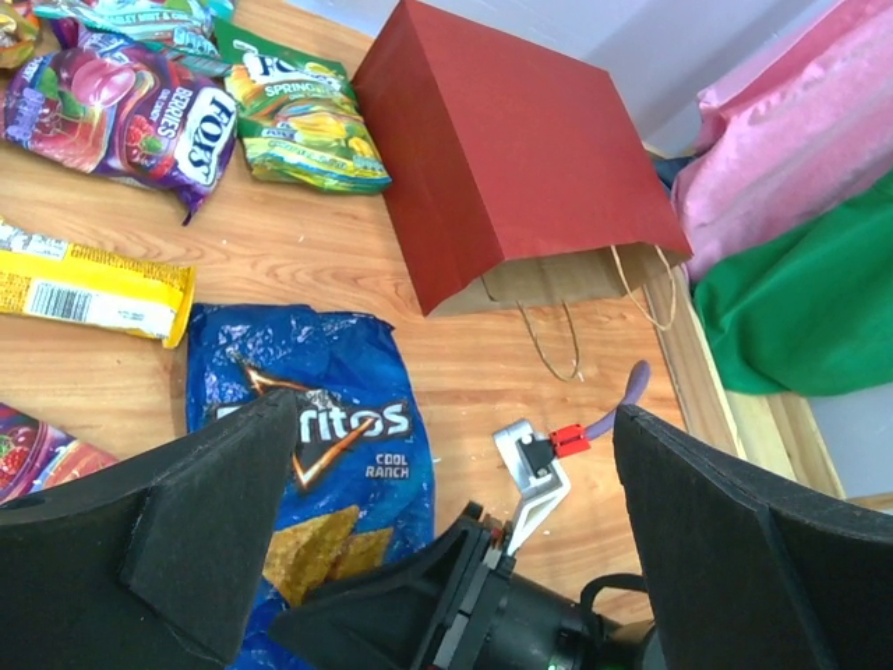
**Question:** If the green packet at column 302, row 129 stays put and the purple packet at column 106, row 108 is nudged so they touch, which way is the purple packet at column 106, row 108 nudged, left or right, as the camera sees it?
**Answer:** right

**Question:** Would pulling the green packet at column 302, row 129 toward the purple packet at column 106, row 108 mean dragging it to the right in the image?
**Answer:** no

